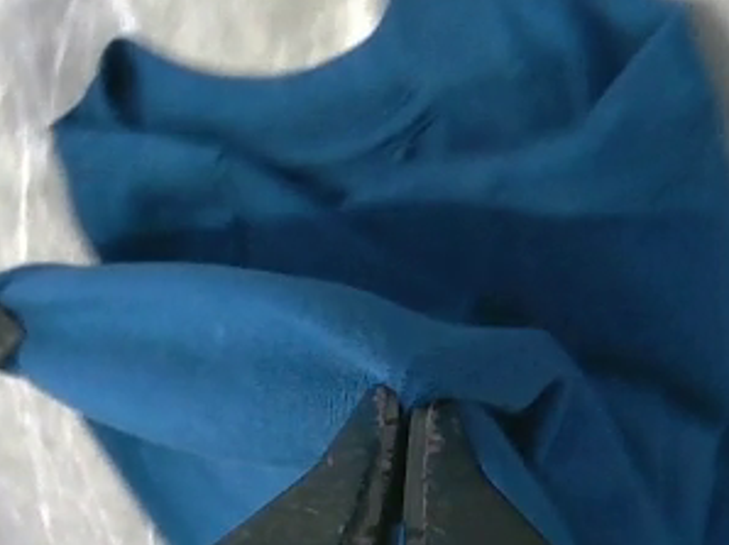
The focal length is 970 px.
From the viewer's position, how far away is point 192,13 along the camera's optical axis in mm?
287

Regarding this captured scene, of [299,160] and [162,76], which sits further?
[162,76]

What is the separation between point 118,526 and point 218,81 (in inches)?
12.74

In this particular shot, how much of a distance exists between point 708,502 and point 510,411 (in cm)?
6.4

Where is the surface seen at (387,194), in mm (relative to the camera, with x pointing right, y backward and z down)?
(6, -233, -19)

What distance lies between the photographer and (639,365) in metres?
0.19

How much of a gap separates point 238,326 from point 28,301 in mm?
119

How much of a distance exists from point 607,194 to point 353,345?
0.06 meters

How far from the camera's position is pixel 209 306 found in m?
0.22

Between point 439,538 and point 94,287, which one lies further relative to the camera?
point 94,287

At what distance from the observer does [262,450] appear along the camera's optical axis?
205mm

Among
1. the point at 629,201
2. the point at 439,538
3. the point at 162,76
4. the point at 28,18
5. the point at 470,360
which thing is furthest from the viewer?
the point at 28,18

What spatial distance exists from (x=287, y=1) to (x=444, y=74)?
0.06 m

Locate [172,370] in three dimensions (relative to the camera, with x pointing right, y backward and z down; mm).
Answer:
(-46, -235, 24)

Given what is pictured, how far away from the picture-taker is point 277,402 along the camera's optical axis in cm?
19.8

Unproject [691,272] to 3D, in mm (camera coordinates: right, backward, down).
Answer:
(64, -183, 0)

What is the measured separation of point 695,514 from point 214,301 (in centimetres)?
11.2

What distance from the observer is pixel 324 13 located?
24.5 centimetres

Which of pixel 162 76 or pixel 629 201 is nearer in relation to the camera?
pixel 629 201

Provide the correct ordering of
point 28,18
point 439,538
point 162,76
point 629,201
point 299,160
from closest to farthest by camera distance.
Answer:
point 439,538 < point 629,201 < point 299,160 < point 162,76 < point 28,18

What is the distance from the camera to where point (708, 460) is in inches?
7.38

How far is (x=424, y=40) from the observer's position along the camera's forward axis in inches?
8.56

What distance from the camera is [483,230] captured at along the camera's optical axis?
211 mm
